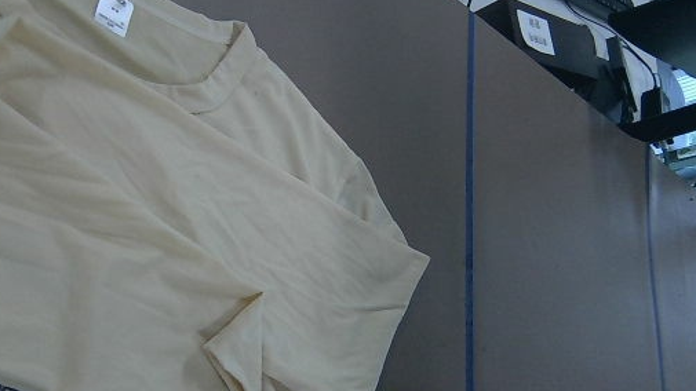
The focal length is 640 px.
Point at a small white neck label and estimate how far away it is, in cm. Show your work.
Position in the image: (113, 14)
Edge pixels: (97, 4), (129, 19)
Size in pixels = sqrt((129 - 97)^2 + (19 - 4)^2) = 35 px
Actual size: about 2.0 cm
Depth = focal length * actual size / size in pixels = 640 * 2.0 / 35 = 36.6 cm
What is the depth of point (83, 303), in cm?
33.1
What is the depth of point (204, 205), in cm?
39.2
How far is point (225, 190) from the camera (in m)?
0.405
